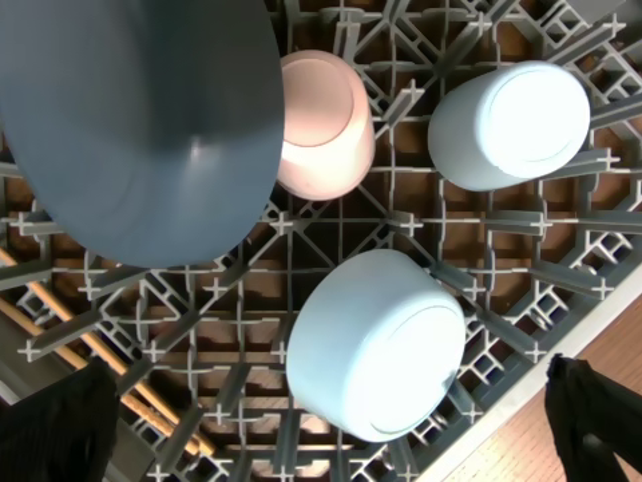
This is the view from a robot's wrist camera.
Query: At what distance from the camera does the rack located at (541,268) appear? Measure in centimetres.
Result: Roughly 31.9 centimetres
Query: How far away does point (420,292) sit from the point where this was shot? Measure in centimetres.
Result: Roughly 23.9 centimetres
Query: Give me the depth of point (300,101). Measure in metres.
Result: Roughly 0.213 metres
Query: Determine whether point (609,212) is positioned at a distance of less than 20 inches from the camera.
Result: Yes
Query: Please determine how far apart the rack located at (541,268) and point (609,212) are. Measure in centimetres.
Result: Roughly 6.0 centimetres
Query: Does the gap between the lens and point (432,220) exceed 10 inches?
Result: Yes
